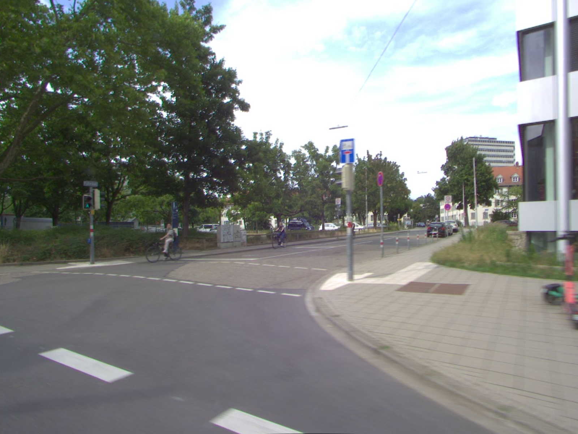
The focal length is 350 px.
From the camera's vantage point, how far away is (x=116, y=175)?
27.5m

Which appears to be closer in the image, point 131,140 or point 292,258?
point 292,258

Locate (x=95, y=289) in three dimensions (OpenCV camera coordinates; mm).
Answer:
(-4549, 1658, 8648)

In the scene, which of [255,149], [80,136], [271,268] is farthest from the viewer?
[255,149]

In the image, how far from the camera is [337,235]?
39.0 m

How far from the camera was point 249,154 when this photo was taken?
25.4 meters

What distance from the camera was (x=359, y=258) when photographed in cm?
1589

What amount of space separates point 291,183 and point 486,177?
55.6 metres

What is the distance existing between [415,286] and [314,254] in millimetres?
9381

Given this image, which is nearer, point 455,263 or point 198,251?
point 455,263

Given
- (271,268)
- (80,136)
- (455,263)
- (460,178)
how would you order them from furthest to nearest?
1. (460,178)
2. (80,136)
3. (271,268)
4. (455,263)

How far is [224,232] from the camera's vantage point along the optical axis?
23.4 m

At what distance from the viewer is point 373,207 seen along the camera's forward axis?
51016mm

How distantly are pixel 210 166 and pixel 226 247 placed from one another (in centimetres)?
573

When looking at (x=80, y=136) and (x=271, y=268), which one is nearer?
(x=271, y=268)

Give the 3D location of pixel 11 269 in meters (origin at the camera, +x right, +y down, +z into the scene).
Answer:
(-11.03, 2.01, 14.80)

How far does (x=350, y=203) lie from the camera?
4075cm

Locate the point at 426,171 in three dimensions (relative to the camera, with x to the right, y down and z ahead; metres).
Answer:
(18.87, -5.90, 47.53)

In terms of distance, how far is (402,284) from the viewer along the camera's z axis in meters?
8.31

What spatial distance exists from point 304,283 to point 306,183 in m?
29.8

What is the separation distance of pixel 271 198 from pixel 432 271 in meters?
24.1

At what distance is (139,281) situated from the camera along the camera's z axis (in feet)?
32.6

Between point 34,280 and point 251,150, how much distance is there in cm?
1636
